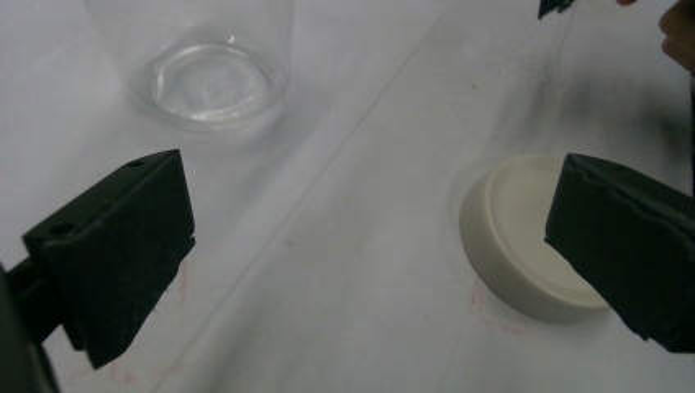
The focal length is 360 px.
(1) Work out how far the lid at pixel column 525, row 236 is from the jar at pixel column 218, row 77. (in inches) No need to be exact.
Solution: Approximately 7 inches.
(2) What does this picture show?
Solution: Two dark gripper fingers are held over a white surface with a clear plastic container and a round off-white lid on it.
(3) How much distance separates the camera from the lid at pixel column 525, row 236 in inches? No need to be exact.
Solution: Approximately 6 inches.
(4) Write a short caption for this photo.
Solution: A robot gripper's view of a clear container and a pale round lid on a white-covered table.
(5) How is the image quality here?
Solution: The photo is somewhat dim and grainy, with soft focus and muted colours.
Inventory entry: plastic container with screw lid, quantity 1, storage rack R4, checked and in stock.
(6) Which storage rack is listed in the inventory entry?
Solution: Rack R4
